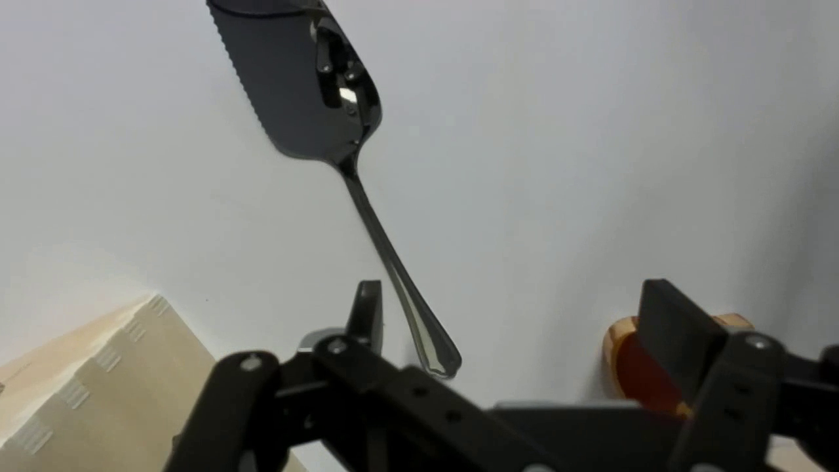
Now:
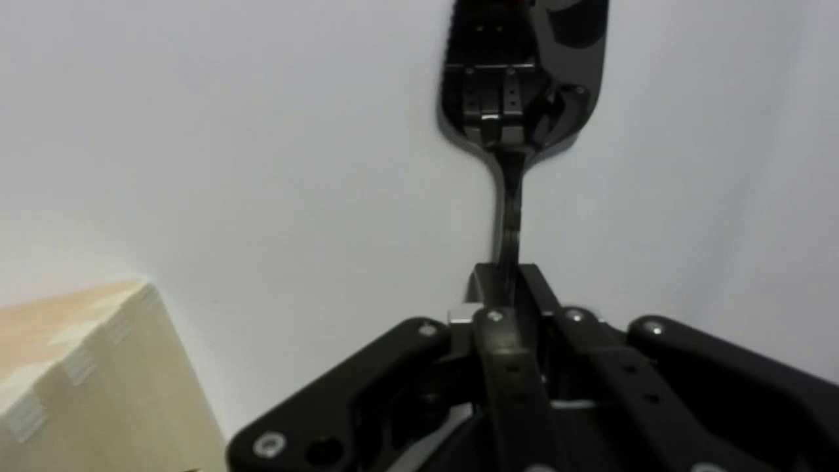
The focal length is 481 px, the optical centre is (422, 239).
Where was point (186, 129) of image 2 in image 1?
[144, 178]
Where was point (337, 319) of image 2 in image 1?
[296, 295]
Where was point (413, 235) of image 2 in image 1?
[330, 219]
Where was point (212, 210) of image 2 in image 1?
[180, 232]
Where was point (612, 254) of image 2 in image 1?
[495, 199]
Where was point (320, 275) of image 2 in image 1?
[271, 264]
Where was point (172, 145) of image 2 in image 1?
[139, 192]
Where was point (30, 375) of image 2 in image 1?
[73, 368]
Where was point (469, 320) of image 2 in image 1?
on the gripper
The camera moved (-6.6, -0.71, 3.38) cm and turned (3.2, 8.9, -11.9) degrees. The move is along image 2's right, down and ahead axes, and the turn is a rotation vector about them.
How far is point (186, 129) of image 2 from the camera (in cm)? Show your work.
In image 1: (144, 178)
Lens distortion: small
With the camera's turn undone = (144, 178) rotated by (-3.2, -8.9, 11.9) degrees = (56, 130)
Disparity in x = 56 - 186 = -130 px
Pixels from centre = 56 - 422 = -366 px
Depth = (focal length * move right - pixels from centre * move ahead) / disparity = (481 * (-6.6) - (-366) * 3.38) / (-130) = (-3174.6 - (-1237.08)) / (-130) = -1937.52 / (-130) = 14.9 cm
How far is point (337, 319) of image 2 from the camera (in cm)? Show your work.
In image 1: (296, 295)
Lens distortion: small
With the camera's turn undone = (296, 295) rotated by (-3.2, -8.9, 11.9) degrees = (199, 289)
Disparity in x = 199 - 337 = -138 px
Pixels from centre = 199 - 422 = -223 px
Depth = (focal length * move right - pixels from centre * move ahead) / disparity = (481 * (-6.6) - (-223) * 3.38) / (-138) = (-3174.6 - (-753.74)) / (-138) = -2420.86 / (-138) = 17.5 cm
